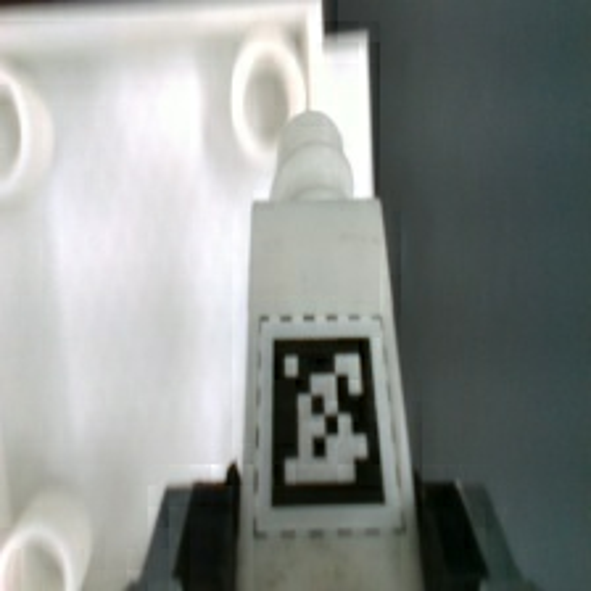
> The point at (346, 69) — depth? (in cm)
19.2
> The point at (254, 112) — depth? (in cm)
19.7
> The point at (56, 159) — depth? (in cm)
19.6
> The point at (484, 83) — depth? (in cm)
22.9
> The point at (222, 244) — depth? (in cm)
21.1
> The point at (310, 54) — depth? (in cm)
18.7
